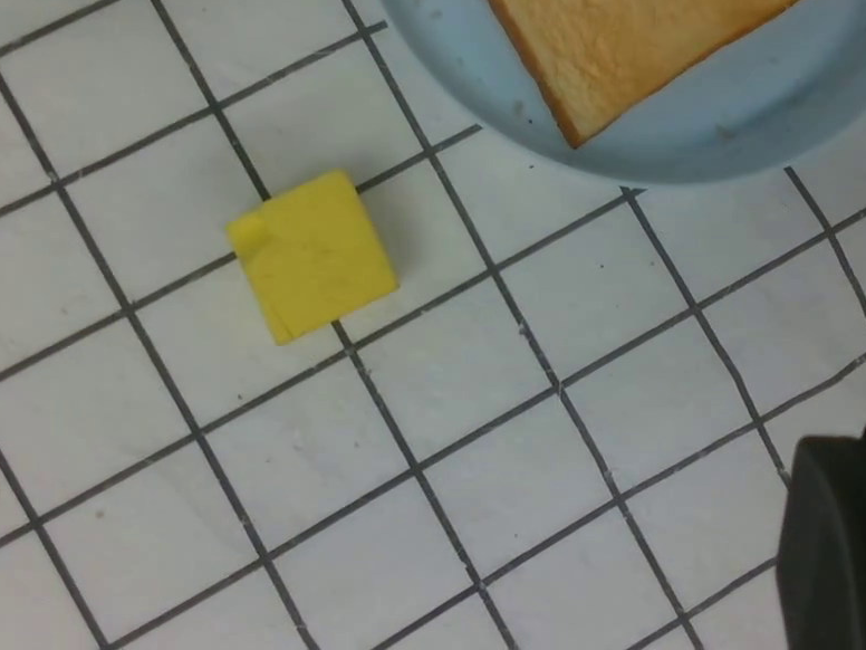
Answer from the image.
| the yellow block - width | 3 centimeters |
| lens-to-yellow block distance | 26 centimeters |
